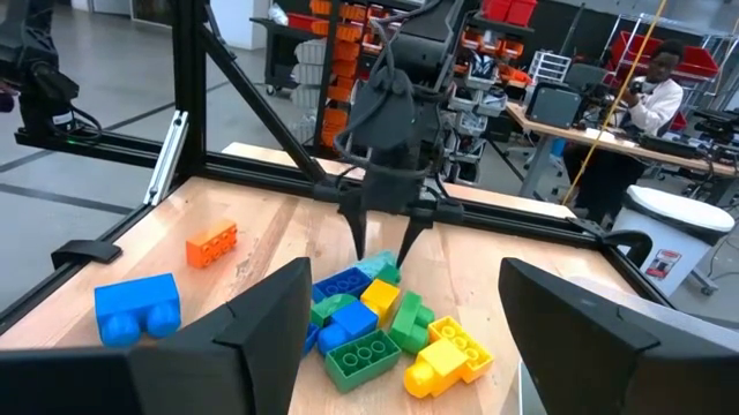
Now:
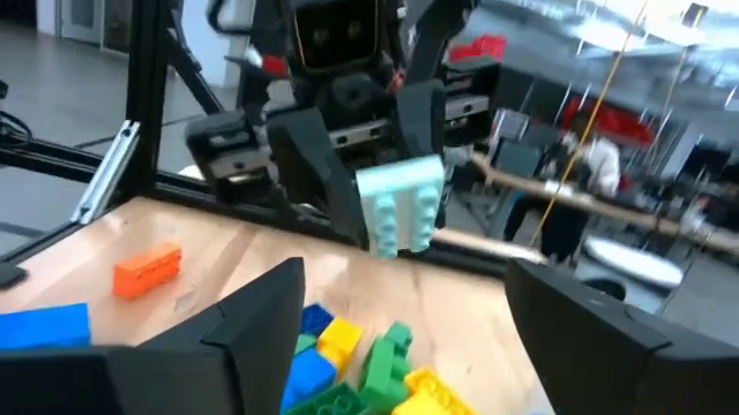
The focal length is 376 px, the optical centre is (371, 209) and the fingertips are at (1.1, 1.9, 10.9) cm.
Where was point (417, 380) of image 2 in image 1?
[439, 327]
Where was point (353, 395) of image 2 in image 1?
[387, 341]
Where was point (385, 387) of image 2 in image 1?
[412, 334]
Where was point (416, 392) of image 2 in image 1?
[438, 337]
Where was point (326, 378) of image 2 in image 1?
[367, 324]
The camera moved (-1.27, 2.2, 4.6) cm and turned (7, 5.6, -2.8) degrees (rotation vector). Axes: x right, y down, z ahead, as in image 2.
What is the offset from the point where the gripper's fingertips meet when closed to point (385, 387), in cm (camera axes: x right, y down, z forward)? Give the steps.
Same point in image 1: (412, 334)
Lens distortion: small
Corrected for the turn = (412, 334) rotated by (-7, -5.6, 2.8) degrees = (369, 388)
Parallax in x = 369 - 385 = -16 px
Pixels from centre = 369 - 371 = -2 px
Depth = (focal length × move right - pixels from centre × move ahead) / parallax = (376 × (-1.27) - (-2) × 4.6) / (-16) = (-477.52 - (-9.2)) / (-16) = -468.32 / (-16) = 29.3 cm
Right of the camera ≈ 1.0 cm
Down from the camera ≈ 14.0 cm
Offset = (right, down, depth) - fingertips = (1.0, 14.0, 29.3) - (1.1, 1.9, 10.9) = (-0.1, 12.1, 18.4) cm
Would closing now pinch that exact spot? no
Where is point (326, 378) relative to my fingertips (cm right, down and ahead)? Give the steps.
Same point in image 1: (367, 324)
Lens distortion: small
Corrected for the turn = (367, 324) rotated by (-7, -5.6, 2.8) degrees = (322, 376)
Parallax in x = 322 - 326 = -4 px, too small to triangulate
Estimated depth ≈ 28.4 cm
Right of the camera ≈ -3.5 cm
Down from the camera ≈ 12.9 cm
Offset = (right, down, depth) - fingertips = (-3.5, 12.9, 28.4) - (1.1, 1.9, 10.9) = (-4.6, 11.0, 17.5) cm
Would closing now pinch that exact spot? no
